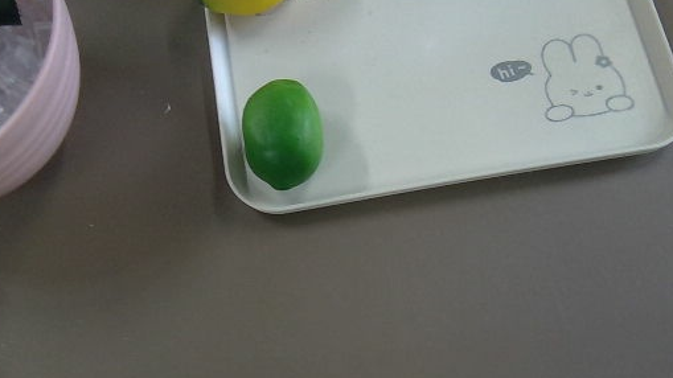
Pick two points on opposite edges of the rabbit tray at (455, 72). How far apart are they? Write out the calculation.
True span: about 30.8 cm
Edges: (217, 100), (659, 26)
Span in the image = sqrt((659 - 217)^2 + (100 - 26)^2) = 448 px
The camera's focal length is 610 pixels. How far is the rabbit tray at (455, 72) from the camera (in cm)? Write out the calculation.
Distance = focal length * true span / span in the image = 610 * 30.8 / 448 = 41.9 cm
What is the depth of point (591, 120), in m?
0.413
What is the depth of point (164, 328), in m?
0.391
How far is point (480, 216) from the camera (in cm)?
40.0
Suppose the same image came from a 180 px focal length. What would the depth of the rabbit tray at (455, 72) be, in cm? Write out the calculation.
Distance = focal length * true span / span in the image = 180 * 30.8 / 448 = 12.4 cm
